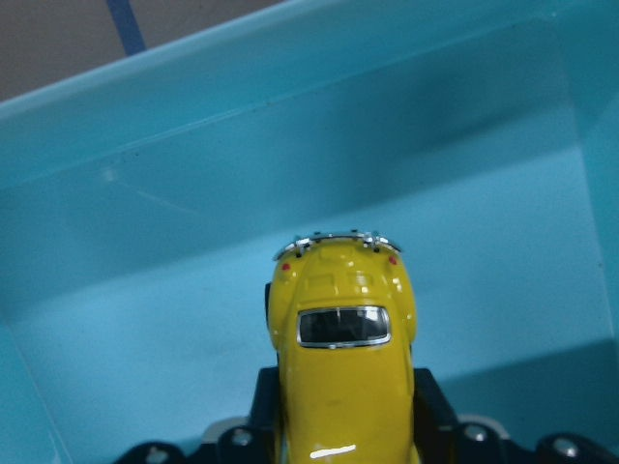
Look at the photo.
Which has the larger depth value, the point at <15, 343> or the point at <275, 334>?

the point at <15, 343>

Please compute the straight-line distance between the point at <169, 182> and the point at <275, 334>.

111 mm

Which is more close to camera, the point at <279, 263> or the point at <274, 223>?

the point at <279, 263>

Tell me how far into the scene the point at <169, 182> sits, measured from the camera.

213 mm

